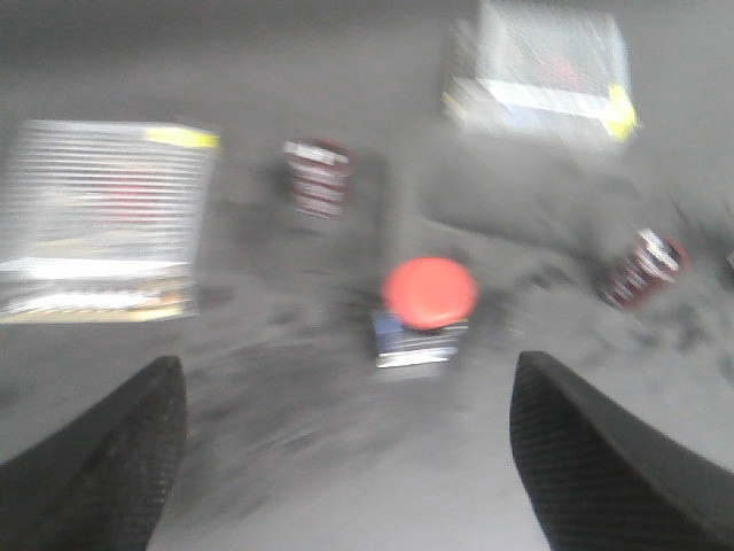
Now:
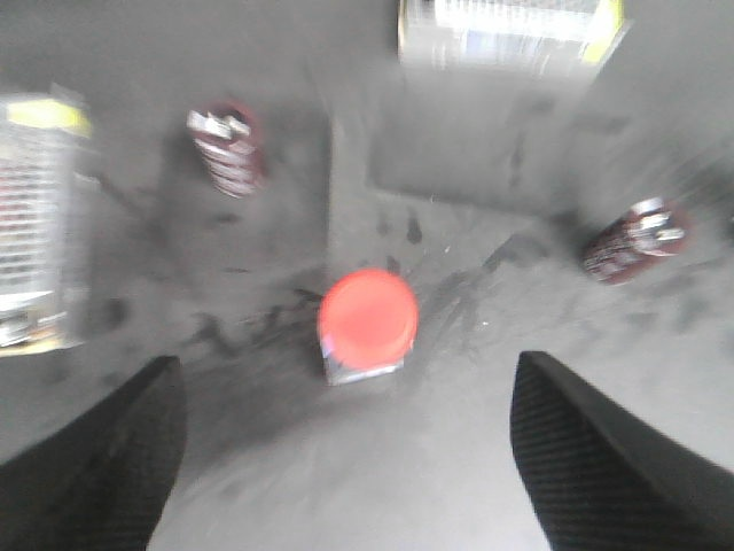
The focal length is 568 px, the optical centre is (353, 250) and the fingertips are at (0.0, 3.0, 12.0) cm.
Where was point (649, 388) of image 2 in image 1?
[655, 396]
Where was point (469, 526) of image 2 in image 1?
[495, 493]
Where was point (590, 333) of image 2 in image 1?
[604, 346]
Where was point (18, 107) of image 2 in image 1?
[157, 130]
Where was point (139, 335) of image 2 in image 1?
[233, 314]
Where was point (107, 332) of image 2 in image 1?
[206, 310]
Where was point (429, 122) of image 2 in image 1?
[478, 173]
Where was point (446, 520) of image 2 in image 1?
[475, 486]
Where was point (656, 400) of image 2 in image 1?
[660, 406]
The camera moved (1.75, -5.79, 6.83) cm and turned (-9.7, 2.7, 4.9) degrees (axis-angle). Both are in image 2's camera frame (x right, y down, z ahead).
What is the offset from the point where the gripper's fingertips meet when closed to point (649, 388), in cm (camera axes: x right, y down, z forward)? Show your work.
In image 1: (655, 396)
Lens distortion: small
With the camera's turn undone = (655, 396) rotated by (9.7, -2.7, -4.9) degrees = (621, 271)
Parallax in y = 271 - 388 = -117 px
Pixels from centre = 271 - 250 = 21 px
Depth = (focal length × move down - pixels from centre × move ahead) / parallax = (568 × (-5.79) - 21 × 6.83) / (-117) = (-3288.72 - 143.43) / (-117) = -3432.15 / (-117) = 29.3 cm
Right of the camera ≈ 15.1 cm
Down from the camera ≈ 7.0 cm
Offset = (right, down, depth) - fingertips = (15.1, 7.0, 29.3) - (0.0, 3.0, 12.0) = (15.1, 4.0, 17.3) cm
Between the fingers? no
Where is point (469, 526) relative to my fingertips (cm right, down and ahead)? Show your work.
In image 1: (495, 493)
Lens distortion: small
With the camera's turn undone = (495, 493) rotated by (9.7, -2.7, -4.9) degrees = (475, 373)
Parallax in y = 373 - 526 = -153 px
Pixels from centre = 373 - 250 = 123 px
Depth = (focal length × move down - pixels from centre × move ahead) / parallax = (568 × (-5.79) - 123 × 6.83) / (-153) = (-3288.72 - 840.09) / (-153) = -4128.81 / (-153) = 27.0 cm
Right of the camera = (x - centre x) × depth / focal length = (469 - 353) × 27.0 / 568 = 5.5 cm
Down from the camera = (y - centre y) × depth / focal length = (526 - 250) × 27.0 / 568 = 13.1 cm
Offset = (right, down, depth) - fingertips = (5.5, 13.1, 27.0) - (0.0, 3.0, 12.0) = (5.5, 10.1, 15.0) cm
Between the fingers? no
